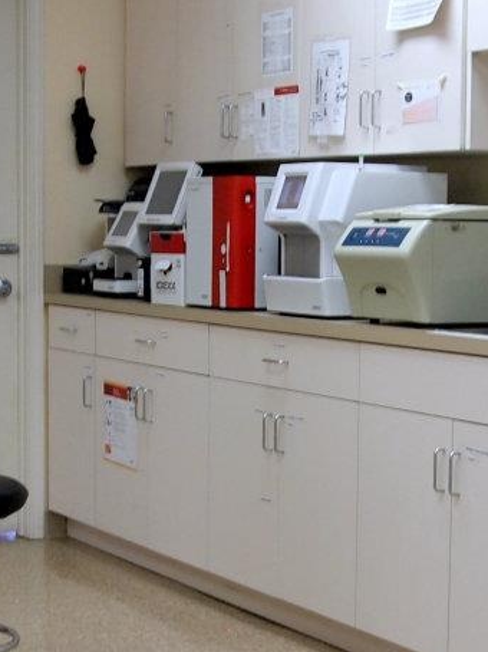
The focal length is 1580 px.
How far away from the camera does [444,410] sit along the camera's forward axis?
12.5ft

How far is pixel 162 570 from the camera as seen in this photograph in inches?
206

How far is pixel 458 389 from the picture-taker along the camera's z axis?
376 cm

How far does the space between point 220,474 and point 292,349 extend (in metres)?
0.56

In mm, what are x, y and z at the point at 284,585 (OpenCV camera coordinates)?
(115, 732, 4445)

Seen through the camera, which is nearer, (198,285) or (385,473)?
(385,473)

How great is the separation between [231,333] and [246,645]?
3.05 feet

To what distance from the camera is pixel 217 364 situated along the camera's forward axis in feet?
15.7

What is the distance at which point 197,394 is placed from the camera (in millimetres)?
4888

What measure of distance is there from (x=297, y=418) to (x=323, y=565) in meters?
0.41

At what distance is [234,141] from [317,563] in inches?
62.4

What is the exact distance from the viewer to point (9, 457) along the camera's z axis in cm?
595

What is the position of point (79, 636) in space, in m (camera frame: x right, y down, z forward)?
(-0.47, 0.88, 4.48)

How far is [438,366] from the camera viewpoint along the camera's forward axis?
382 cm

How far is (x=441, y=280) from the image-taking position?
3.94 m

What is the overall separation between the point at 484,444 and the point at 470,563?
295mm

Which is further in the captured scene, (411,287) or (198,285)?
(198,285)

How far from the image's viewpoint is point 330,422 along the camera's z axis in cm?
424

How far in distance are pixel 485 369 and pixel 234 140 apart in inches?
71.9

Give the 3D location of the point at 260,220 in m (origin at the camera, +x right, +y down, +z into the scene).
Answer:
(0.05, -0.32, 4.85)

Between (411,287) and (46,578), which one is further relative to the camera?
(46,578)
